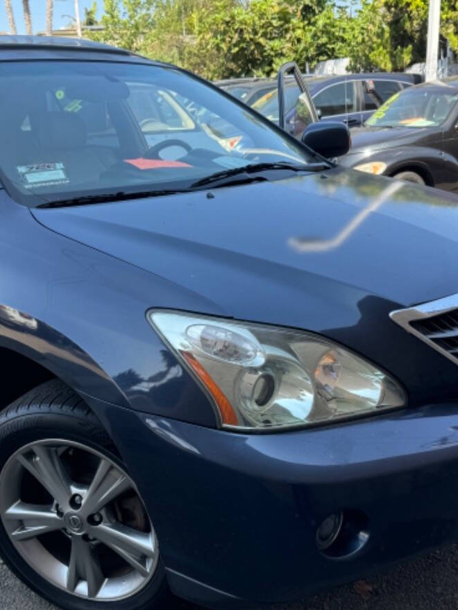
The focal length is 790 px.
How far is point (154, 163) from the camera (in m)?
3.043
